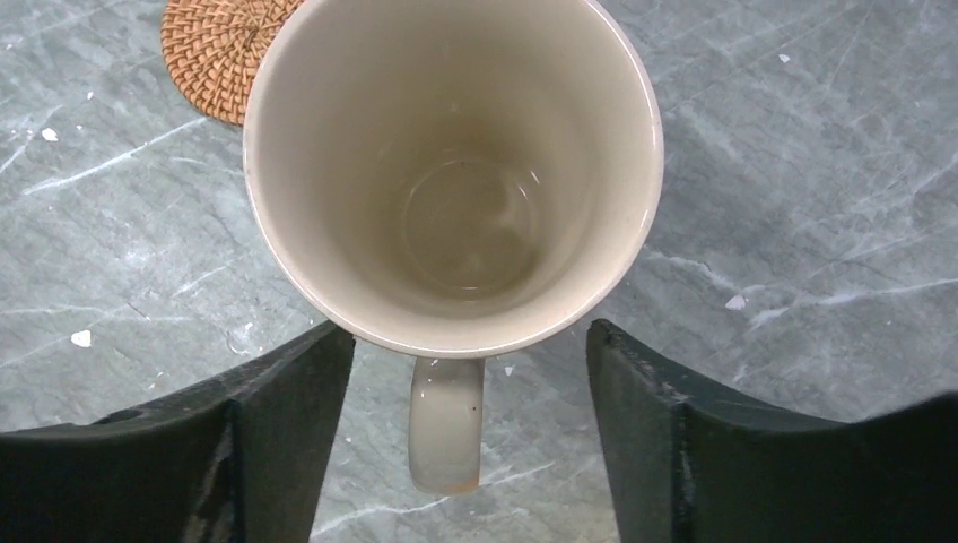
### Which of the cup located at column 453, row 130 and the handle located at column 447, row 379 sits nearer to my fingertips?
The handle.

